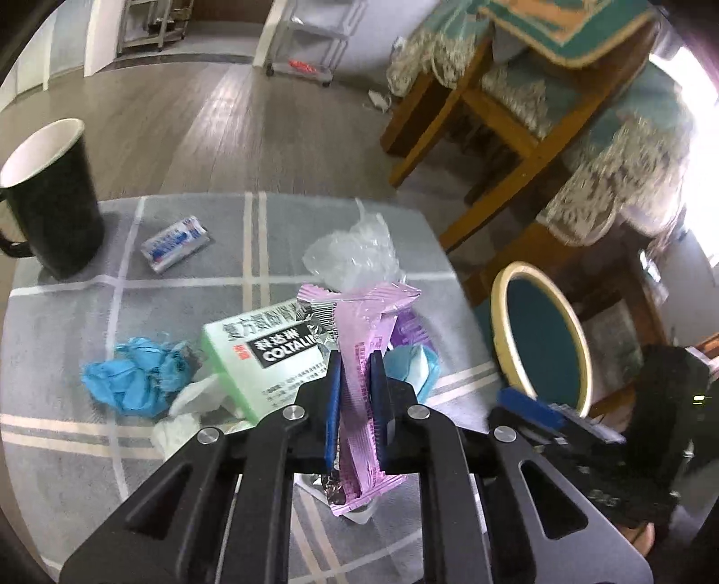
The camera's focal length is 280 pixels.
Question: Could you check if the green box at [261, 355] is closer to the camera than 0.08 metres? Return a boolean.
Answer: false

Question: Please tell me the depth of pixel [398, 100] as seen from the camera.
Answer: 1.325 metres

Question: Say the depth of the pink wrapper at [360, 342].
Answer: 0.112 metres

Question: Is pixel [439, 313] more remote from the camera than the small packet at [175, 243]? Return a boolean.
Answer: true

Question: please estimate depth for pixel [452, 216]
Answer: 0.893 metres

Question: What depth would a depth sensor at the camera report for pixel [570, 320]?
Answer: 0.378 metres

